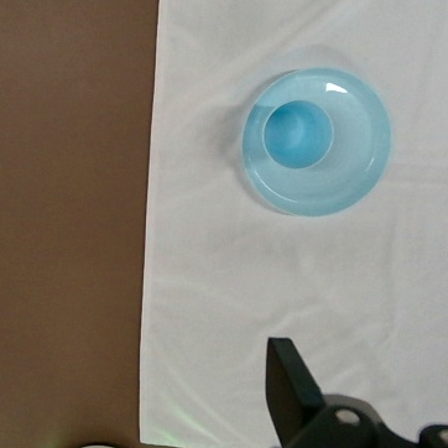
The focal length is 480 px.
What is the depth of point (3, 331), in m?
0.661
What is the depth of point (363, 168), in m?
0.599
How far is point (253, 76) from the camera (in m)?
0.590
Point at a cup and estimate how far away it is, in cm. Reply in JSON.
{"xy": [297, 133], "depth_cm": 59.5}
